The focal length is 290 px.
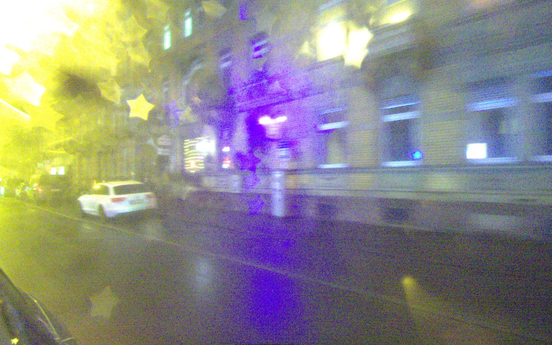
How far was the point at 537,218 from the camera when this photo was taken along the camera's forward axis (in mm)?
6167

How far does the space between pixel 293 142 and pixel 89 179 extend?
23.7 m

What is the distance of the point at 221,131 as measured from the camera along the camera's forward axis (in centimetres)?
1388

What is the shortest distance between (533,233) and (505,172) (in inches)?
54.9

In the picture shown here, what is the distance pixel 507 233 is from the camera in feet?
21.2

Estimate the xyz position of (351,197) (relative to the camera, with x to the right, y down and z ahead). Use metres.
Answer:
(2.53, 0.81, 9.06)

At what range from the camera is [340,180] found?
9464mm

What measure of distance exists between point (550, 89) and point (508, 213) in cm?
295

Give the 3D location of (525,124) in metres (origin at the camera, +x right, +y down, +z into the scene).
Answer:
(5.71, -1.04, 6.46)

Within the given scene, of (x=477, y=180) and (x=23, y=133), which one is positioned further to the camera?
(x=23, y=133)

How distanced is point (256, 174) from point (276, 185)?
1119 millimetres

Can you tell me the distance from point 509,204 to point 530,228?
60 centimetres

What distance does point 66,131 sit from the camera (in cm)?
3061

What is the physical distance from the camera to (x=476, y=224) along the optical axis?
22.5ft

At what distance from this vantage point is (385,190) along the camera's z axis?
8.44 m

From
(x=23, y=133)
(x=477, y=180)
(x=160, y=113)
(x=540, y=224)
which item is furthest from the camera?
(x=23, y=133)

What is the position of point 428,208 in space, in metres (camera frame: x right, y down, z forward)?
(4.12, 0.93, 7.53)

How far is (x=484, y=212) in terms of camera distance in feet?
22.2

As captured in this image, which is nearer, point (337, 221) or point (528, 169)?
point (528, 169)

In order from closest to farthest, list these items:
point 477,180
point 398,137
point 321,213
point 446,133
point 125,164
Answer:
point 477,180 → point 446,133 → point 398,137 → point 321,213 → point 125,164

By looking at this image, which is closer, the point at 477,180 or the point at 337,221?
the point at 477,180

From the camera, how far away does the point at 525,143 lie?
6462 millimetres

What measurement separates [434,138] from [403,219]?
7.61 ft
